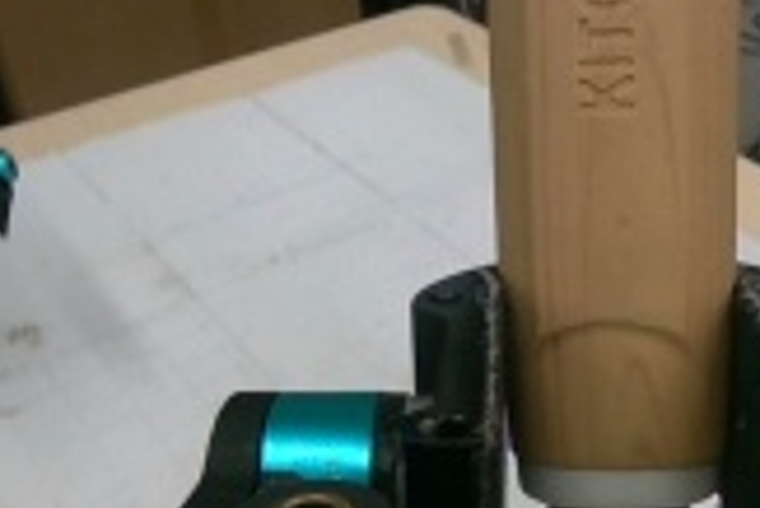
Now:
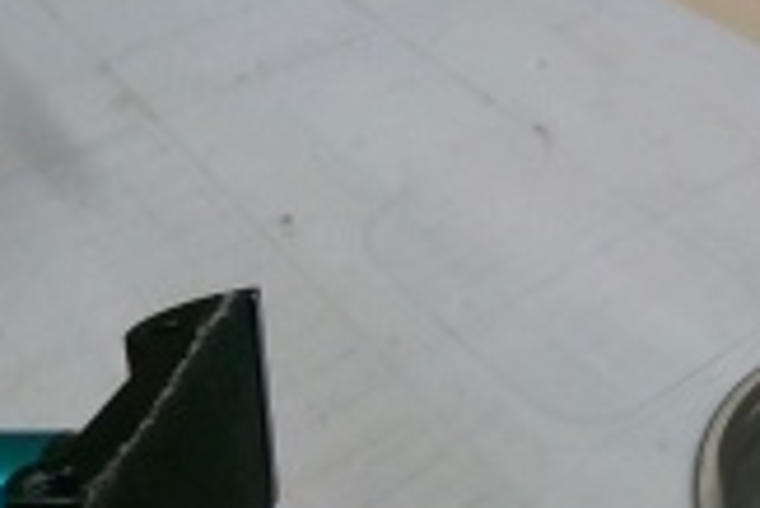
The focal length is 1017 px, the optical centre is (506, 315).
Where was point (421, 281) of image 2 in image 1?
hidden
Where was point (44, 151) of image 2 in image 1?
[96, 327]
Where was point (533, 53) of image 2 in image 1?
hidden
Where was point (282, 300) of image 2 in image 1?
hidden
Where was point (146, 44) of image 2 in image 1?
[187, 225]
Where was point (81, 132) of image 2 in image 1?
[129, 310]
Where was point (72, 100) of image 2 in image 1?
[120, 278]
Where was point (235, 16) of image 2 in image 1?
[267, 199]
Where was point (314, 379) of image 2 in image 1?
out of view
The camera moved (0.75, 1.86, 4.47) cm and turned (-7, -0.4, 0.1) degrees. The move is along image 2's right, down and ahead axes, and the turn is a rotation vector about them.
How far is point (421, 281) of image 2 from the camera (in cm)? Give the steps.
Same point in image 1: hidden, so can't triangulate
Estimated depth ~ 38.0 cm
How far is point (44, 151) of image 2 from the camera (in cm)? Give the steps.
Same point in image 1: (96, 327)
Lens distortion: small
Without the rotation = (96, 327) rotated by (7, 0.4, -0.1) degrees = (102, 203)
Shift in x = 102 - 44 = 58 px
Pixels from centre = 102 - 506 = -404 px
Depth = (focal length * move right - pixels from centre * move ahead) / shift = (1017 * 0.75 - (-404) * 4.47) / 58 = (762.75 - (-1805.88)) / 58 = 2568.63 / 58 = 44.3 cm
